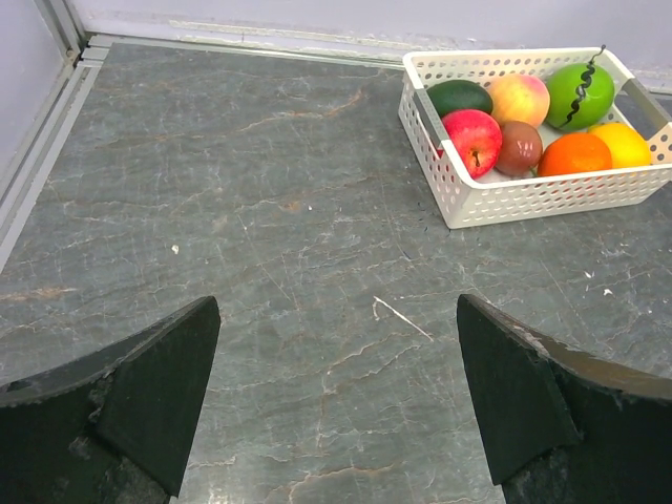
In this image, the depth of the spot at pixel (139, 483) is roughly 0.090 m.
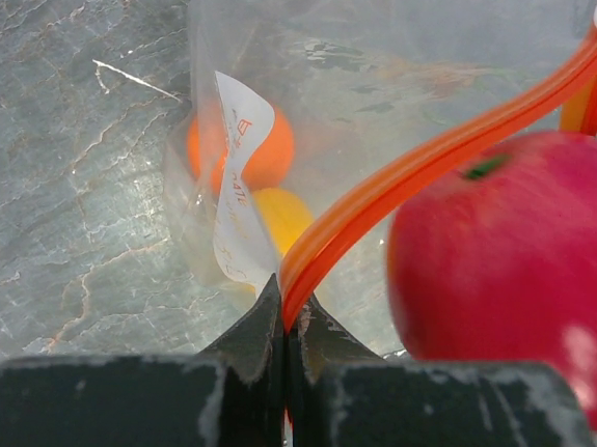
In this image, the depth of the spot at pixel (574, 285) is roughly 0.083 m.
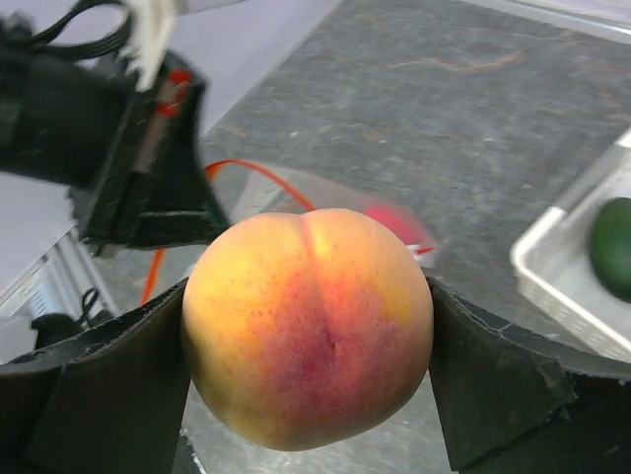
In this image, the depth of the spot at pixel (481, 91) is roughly 0.503 m.
